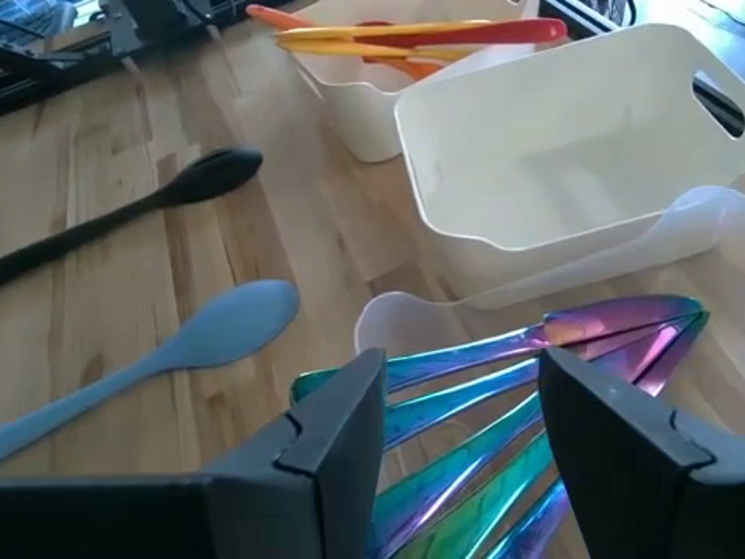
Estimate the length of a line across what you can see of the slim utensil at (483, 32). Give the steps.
Physical size ≈ 16.6 cm
Edges: (357, 37), (565, 29)
Apparent size = sqrt((565 - 357)^2 + (37 - 29)^2) = 208 px
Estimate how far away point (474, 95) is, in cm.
34.2
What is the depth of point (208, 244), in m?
0.400
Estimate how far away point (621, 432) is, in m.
0.072
